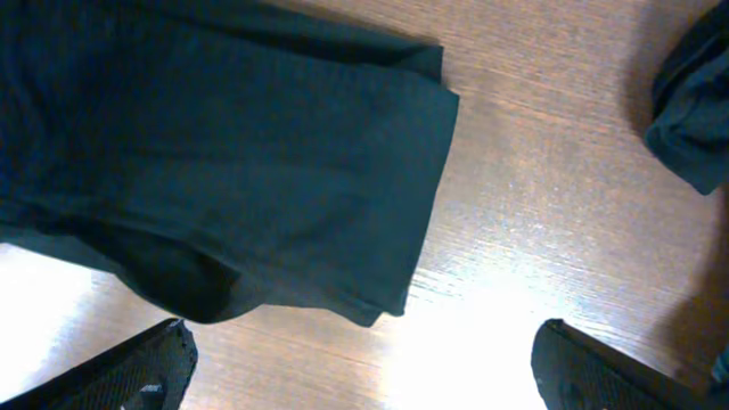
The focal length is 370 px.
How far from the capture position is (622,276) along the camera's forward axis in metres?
0.306

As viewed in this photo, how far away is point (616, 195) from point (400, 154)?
17.8cm

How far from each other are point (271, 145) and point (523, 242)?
22.5 centimetres

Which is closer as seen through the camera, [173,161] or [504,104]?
[504,104]

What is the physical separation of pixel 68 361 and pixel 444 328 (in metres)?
0.363

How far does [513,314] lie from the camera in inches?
12.55

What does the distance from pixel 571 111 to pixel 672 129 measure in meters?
0.071

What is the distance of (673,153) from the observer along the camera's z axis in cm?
27.6

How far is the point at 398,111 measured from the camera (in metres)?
0.294

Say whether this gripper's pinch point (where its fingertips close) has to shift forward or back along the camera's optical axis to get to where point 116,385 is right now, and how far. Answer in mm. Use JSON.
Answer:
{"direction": "back", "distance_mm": 27}

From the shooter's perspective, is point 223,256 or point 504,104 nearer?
point 504,104

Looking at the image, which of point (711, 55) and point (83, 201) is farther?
point (83, 201)

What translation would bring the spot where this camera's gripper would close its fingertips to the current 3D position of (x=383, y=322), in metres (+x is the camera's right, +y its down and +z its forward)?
(0.020, 0.071, 0.233)

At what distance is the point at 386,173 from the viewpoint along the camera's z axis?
0.998 feet

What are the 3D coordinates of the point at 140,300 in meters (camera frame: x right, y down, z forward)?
(-0.205, 0.090, 0.341)

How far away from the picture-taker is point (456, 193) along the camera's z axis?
305mm

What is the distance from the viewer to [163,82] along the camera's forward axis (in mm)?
306

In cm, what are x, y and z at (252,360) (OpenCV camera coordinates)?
(-10.2, 14.6, 34.3)

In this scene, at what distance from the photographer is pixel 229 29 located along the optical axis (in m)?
0.296

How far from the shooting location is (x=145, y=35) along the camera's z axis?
30.0 cm

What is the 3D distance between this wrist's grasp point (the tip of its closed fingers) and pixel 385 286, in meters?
0.229

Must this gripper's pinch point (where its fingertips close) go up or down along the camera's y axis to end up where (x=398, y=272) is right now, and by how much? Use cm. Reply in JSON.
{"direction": "down", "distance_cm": 2.4}

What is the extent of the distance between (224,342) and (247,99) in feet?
0.724

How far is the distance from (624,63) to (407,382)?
0.319 metres

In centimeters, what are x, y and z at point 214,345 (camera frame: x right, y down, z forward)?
(-13.7, 13.3, 34.4)
